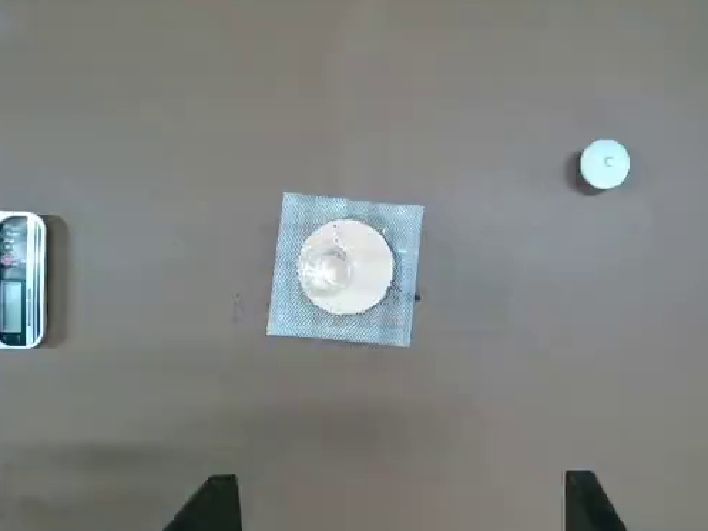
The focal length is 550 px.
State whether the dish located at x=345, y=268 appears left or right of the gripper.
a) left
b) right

a

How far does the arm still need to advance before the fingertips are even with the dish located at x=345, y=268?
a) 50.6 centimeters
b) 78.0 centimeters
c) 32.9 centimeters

c

